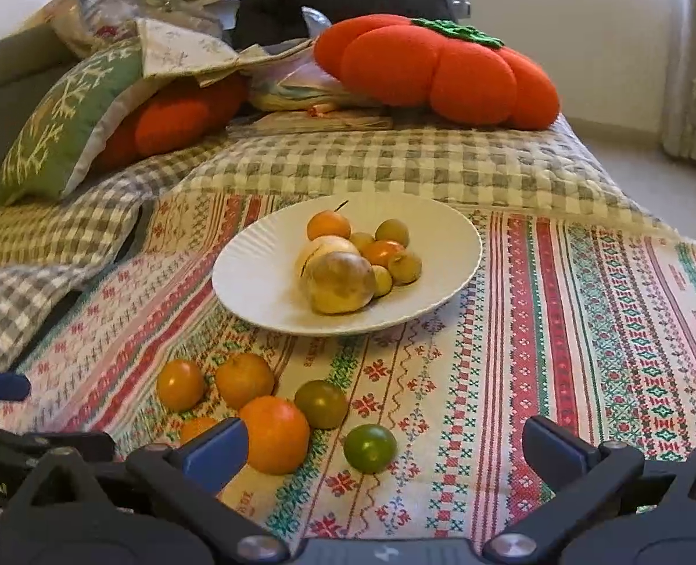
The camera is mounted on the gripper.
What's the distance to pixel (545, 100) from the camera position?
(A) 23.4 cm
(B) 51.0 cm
(B)
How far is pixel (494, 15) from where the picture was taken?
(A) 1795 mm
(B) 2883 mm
(A)
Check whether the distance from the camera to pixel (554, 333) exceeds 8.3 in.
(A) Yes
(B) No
(A)
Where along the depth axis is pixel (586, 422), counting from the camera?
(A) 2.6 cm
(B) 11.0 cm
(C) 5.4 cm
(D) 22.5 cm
(D)
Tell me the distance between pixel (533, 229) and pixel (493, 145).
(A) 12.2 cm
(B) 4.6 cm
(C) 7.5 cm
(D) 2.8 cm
(A)
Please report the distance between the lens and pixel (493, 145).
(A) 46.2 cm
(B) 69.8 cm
(A)
